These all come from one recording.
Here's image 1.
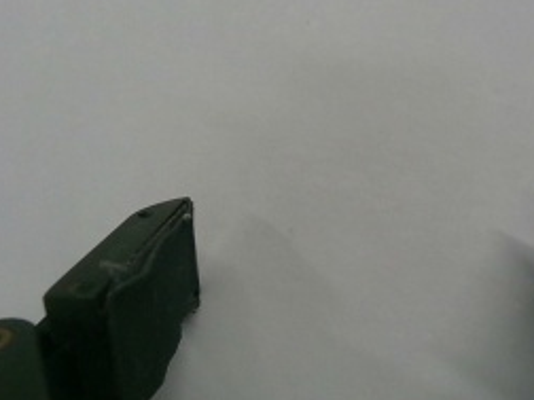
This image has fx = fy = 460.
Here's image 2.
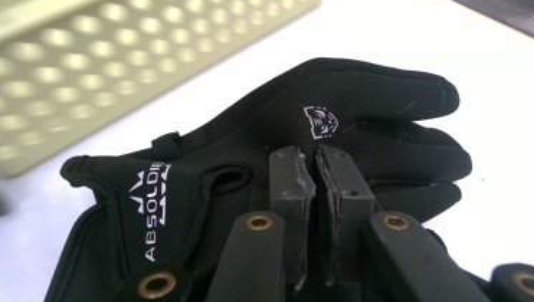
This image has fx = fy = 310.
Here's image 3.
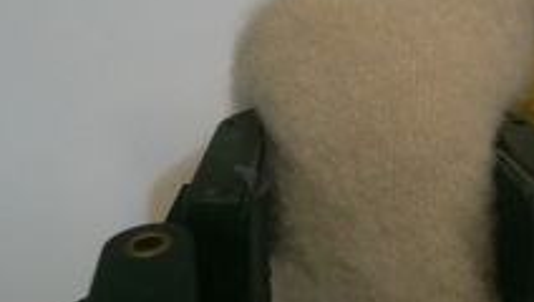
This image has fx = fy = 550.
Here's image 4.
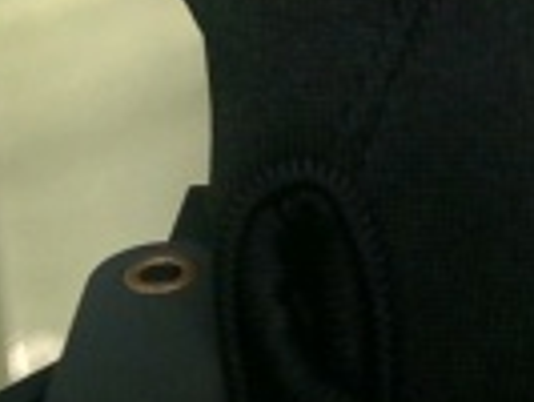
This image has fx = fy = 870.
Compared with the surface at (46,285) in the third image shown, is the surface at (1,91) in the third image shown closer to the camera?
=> No.
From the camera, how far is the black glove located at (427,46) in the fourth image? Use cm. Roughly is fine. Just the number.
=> 7
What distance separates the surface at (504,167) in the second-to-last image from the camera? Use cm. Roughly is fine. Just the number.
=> 8
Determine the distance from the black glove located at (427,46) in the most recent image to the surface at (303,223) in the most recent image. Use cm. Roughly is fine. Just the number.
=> 2
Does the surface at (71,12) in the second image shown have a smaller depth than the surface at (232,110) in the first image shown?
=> No.
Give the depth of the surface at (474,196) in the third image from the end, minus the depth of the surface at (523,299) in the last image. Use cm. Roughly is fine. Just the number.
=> 10
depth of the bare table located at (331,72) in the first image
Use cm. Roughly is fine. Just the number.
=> 13
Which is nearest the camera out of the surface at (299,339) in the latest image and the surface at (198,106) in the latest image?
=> surface at (299,339) in the latest image
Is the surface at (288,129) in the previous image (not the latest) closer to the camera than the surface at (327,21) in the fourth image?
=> No.
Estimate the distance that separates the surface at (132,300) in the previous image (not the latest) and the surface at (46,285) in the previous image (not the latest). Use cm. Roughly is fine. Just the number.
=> 13
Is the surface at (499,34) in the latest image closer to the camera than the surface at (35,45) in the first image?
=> Yes.
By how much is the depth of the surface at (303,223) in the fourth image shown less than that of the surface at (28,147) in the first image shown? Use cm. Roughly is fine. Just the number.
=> 6
